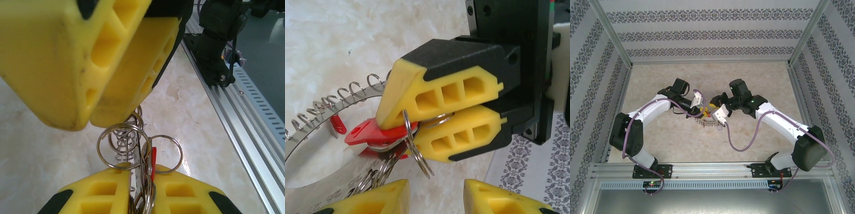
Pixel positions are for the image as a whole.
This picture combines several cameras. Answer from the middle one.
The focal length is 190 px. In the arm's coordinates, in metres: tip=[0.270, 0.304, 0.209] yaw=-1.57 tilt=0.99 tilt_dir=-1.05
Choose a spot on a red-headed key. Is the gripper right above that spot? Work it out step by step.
Red-headed key: pixel (365, 135)
Where the gripper would land: (298, 146)
Error right in the image ≈ -0.019 m (as if seen from straight overhead; perspective puts the point's pixel right of the landing spot)
Error up in the image ≈ 0.026 m
Image right, in the arm's axes = (cos(yaw), sin(yaw)) = (cos(-1.57), sin(-1.57)) = (0.001, -1.000)
Image up, in the arm's axes = (-sin(yaw), cos(yaw)) = (1.000, 0.001)
Move = error right * image right + error up * image up = -0.019 * (0.001, -1.000) + 0.026 * (1.000, 0.001) = (0.026, 0.019) m
New position = tip + move = (0.270, 0.304) + (0.026, 0.019) = (0.296, 0.323) m
Length of the move = sqrt(0.026^2 + 0.019^2) = 0.032 m
Lined up (within 0.02 m)? 0.032 >= 0.02, so no
